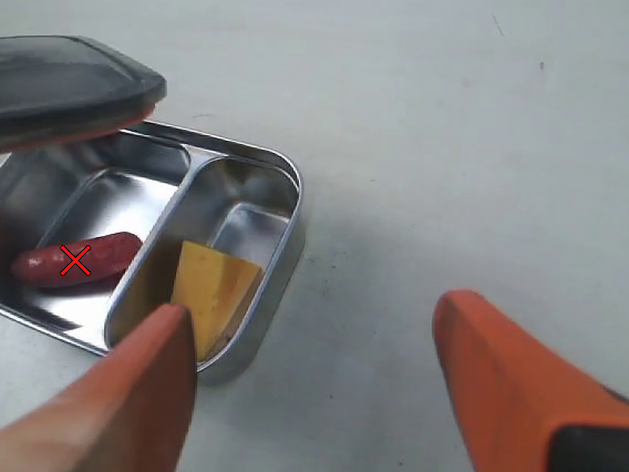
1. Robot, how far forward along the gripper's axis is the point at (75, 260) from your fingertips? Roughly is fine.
About 227mm
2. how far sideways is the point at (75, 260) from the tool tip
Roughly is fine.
Left by 159mm
